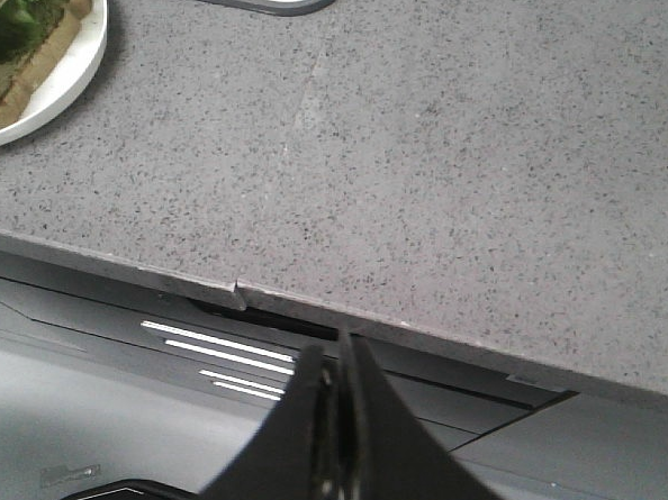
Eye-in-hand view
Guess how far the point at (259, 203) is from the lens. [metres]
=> around 0.328 m
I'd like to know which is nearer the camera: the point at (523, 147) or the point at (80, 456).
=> the point at (523, 147)
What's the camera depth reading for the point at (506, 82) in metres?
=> around 0.360 m
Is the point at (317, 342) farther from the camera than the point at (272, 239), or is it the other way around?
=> the point at (317, 342)
